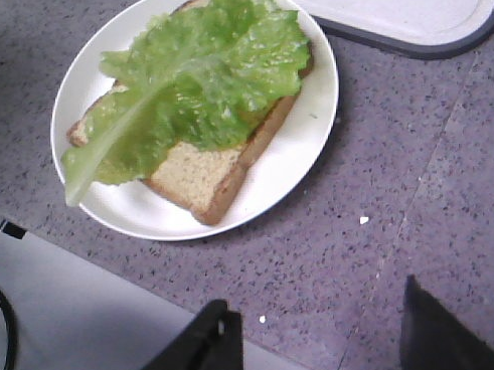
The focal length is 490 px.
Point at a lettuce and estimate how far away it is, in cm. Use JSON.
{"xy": [201, 76], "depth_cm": 27.8}
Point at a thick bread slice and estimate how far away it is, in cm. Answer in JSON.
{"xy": [194, 178], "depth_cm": 28.7}
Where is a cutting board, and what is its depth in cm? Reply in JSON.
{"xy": [425, 12], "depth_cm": 32.1}
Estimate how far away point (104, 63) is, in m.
0.309
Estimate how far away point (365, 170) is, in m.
0.295
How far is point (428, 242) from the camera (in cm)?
27.4
